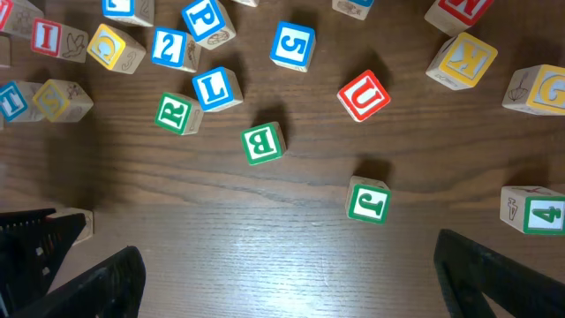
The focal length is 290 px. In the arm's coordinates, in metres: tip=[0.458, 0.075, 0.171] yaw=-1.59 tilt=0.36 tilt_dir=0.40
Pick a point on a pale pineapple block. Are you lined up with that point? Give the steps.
Pale pineapple block: at (64, 102)
Where the gripper would land: (309, 176)
Offset right in the picture: about -0.227 m
Offset up in the picture: about 0.068 m
Picture right, in the arm's axes = (cos(yaw), sin(yaw)) = (cos(-1.59), sin(-1.59)) = (-0.019, -1.000)
Picture up, in the arm's axes = (-sin(yaw), cos(yaw)) = (1.000, -0.019)
Move = offset right * picture right + offset up * picture up = -0.227 * (-0.019, -1.000) + 0.068 * (1.000, -0.019) = (0.072, 0.226) m
Goal = tip + move = (0.458, 0.075) + (0.072, 0.226) = (0.530, 0.301) m
Length of the move = sqrt(0.072^2 + 0.226^2) = 0.237 m
Lined up (within 0.02 m)? 0.237 >= 0.02, so no
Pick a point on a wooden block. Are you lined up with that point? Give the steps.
Wooden block: at (115, 49)
Where the gripper would land: (309, 176)
Offset right in the picture: about -0.169 m
Offset up in the picture: about 0.113 m
Picture right, in the arm's axes = (cos(yaw), sin(yaw)) = (cos(-1.59), sin(-1.59)) = (-0.019, -1.000)
Picture up, in the arm's axes = (-sin(yaw), cos(yaw)) = (1.000, -0.019)
Move = offset right * picture right + offset up * picture up = -0.169 * (-0.019, -1.000) + 0.113 * (1.000, -0.019) = (0.116, 0.167) m
Goal = tip + move = (0.458, 0.075) + (0.116, 0.167) = (0.574, 0.242) m
Length of the move = sqrt(0.116^2 + 0.167^2) = 0.203 m
Lined up (within 0.02 m)? 0.203 >= 0.02, so no
